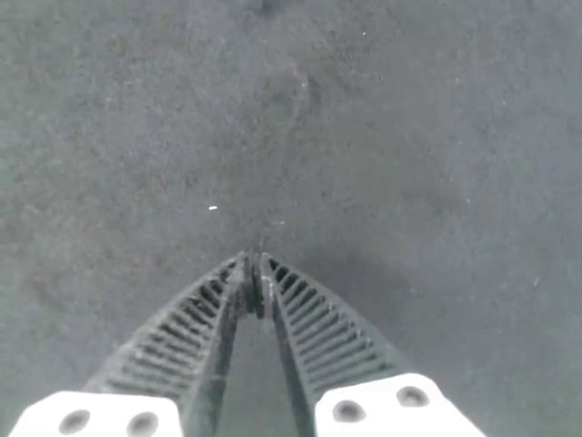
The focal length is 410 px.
Q1. What's the distance from my viewpoint to point x=149, y=56? Report lengths in mm.
A1. About 142 millimeters

Q2. How far into the scene is point x=329, y=166, counting from the camera? Report lengths in mm.
A2. About 150 millimeters

Q3. In this picture, how far from the camera is point x=388, y=143? Report lengths in mm.
A3. About 153 millimeters

Q4. depth of point x=181, y=100
Report lengths in mm.
A4. About 143 millimeters

Q5. Point x=484, y=383 — depth? Report lengths in mm.
A5. About 155 millimeters

Q6. Give me the depth of point x=445, y=127. Report lengths in mm.
A6. About 157 millimeters

Q7. Straight-line distance, point x=181, y=100 to point x=484, y=383? Report lengths in mm.
A7. About 151 millimeters

